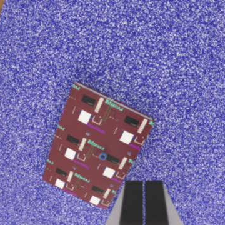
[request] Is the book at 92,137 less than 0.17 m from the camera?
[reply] No
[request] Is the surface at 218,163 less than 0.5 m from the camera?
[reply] Yes
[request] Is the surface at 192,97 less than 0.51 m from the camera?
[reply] Yes
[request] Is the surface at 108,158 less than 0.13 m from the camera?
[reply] No
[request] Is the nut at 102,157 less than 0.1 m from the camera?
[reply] No
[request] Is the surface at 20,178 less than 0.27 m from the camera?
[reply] No
